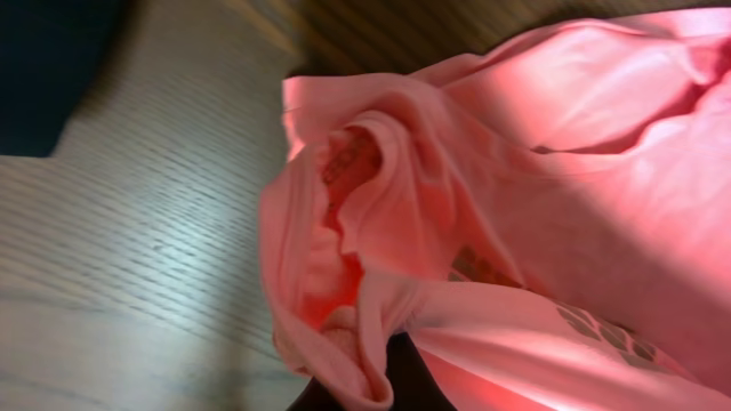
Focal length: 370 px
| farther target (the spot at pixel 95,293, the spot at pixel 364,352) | spot at pixel 95,293 |
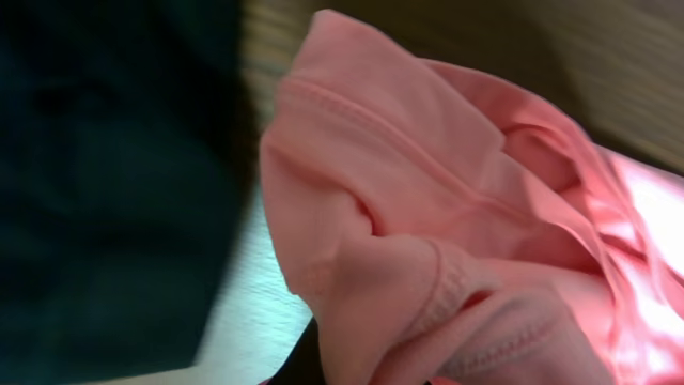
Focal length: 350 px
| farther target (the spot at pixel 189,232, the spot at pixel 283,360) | spot at pixel 283,360 |
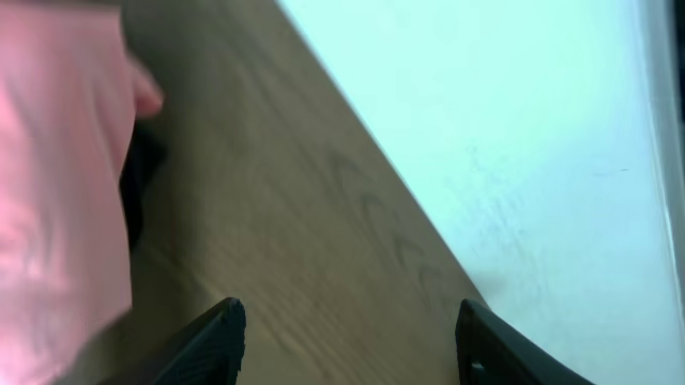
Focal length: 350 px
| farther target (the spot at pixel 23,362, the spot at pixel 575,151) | spot at pixel 575,151 |
